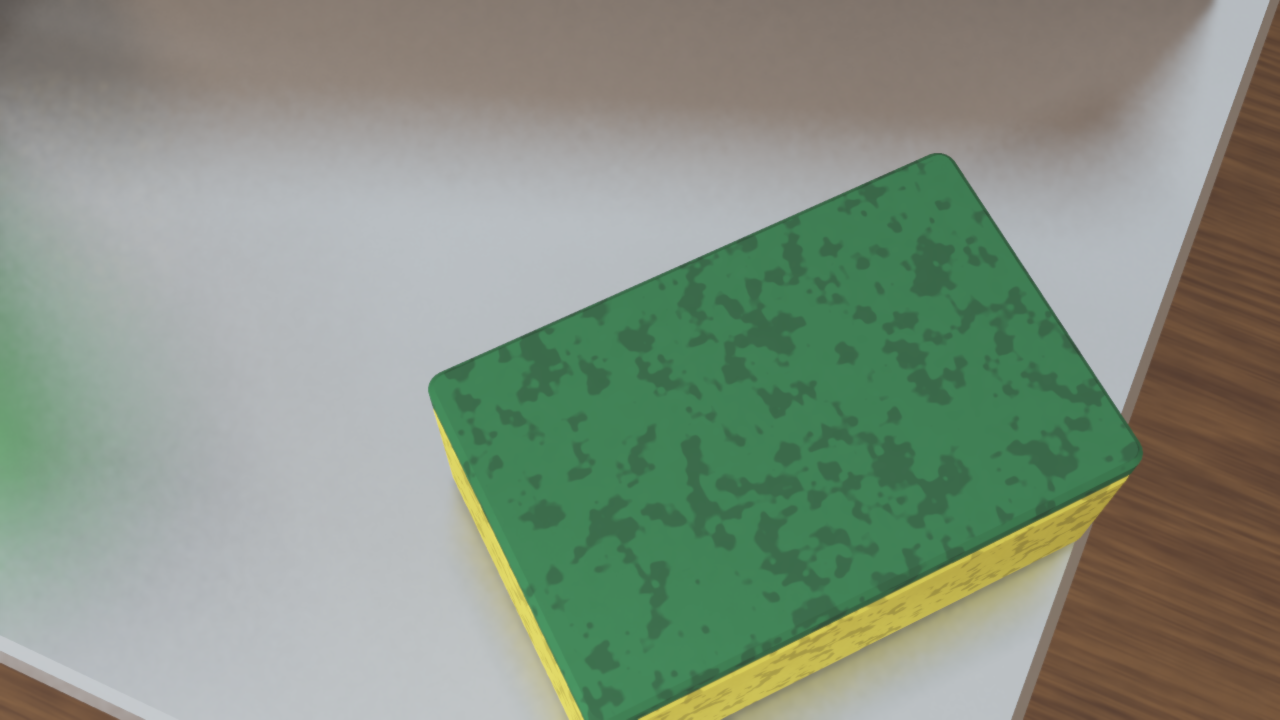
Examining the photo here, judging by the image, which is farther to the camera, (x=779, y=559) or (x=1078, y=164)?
(x=1078, y=164)

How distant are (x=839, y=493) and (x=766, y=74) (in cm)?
10.4

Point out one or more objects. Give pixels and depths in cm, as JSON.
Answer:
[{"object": "sponge", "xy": [780, 450], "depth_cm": 24.6}]

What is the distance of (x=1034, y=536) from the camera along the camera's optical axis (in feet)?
0.842

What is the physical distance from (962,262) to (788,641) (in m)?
0.065

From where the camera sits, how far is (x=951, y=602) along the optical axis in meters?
0.273

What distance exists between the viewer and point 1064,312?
297mm

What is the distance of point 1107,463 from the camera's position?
24.5 cm

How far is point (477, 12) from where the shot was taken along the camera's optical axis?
0.322 meters

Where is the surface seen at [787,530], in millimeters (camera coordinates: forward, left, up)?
(241, -21, -24)

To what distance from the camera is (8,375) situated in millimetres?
292

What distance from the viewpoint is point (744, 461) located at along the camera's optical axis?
245mm

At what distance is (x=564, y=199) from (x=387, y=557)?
0.073 metres

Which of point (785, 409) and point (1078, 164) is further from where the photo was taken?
point (1078, 164)

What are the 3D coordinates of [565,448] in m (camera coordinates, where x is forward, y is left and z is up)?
(0.246, 0.011, -0.013)

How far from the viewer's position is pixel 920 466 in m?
0.245

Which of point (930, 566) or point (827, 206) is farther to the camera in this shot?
point (827, 206)

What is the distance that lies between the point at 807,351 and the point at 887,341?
0.040 feet
